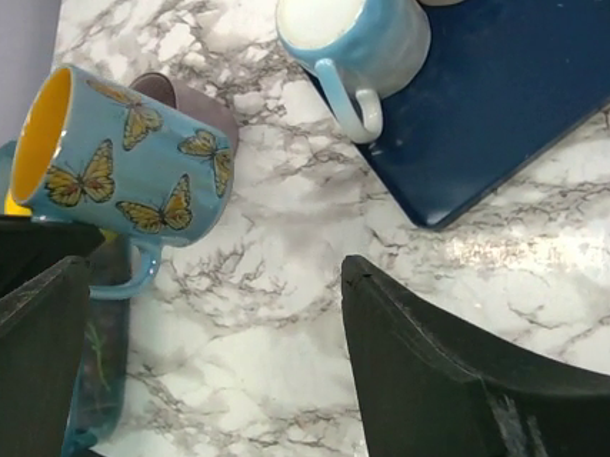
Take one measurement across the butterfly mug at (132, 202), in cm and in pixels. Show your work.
Actual size ≈ 12.9 cm
Endpoints: (16, 148), (203, 236)
Size in the image = √((203 - 16)² + (236 - 148)²) = 207 px
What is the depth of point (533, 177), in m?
0.360
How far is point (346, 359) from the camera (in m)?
0.426
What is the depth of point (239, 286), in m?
0.508
